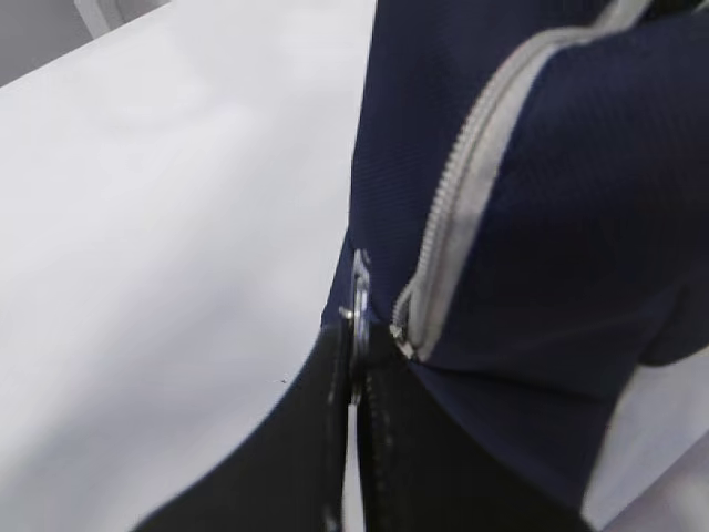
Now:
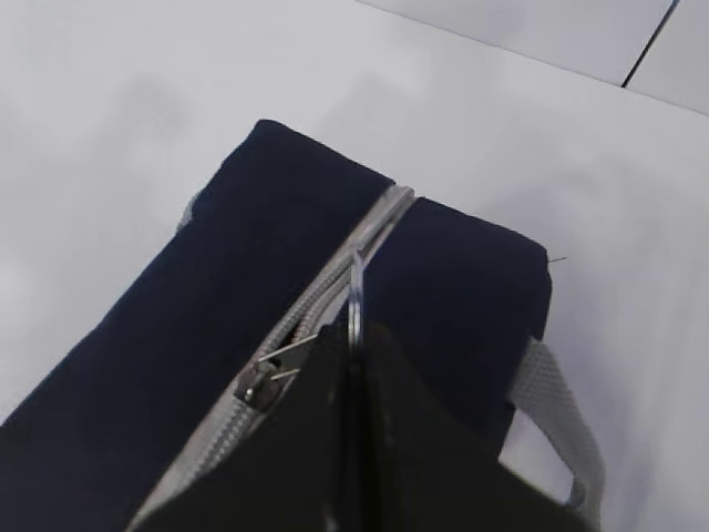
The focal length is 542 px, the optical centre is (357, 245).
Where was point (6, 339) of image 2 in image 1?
[200, 183]
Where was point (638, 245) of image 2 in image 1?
out of view
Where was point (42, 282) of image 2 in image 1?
[242, 147]
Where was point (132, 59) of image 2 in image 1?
[352, 18]
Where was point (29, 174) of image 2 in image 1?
[249, 81]
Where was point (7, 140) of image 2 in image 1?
[237, 61]
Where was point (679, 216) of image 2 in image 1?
out of view
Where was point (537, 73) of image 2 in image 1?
out of view
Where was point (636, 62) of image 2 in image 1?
out of view
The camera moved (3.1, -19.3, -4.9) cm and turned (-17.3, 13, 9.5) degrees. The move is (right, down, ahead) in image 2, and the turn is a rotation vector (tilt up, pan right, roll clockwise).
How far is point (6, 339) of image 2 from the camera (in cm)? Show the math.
Same point in image 1: (200, 183)
Lens distortion: small
Without the rotation = (200, 183) rotated by (17.3, -13, -9.5) degrees = (9, 34)
Disparity in y = 34 − 339 = -305 px
Pixels from centre = 34 − 245 = -211 px
Depth = (focal length × move down − pixels from centre × move ahead) ÷ disparity = (542 × (-19.3) − (-211) × (-4.9)) ÷ (-305) = (-10460.6 − 1033.9) ÷ (-305) = -11494.5 ÷ (-305) = 37.7 cm
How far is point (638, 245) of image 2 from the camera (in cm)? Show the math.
Same point in image 1: out of view, so can't triangulate
Depth ≈ 39.1 cm
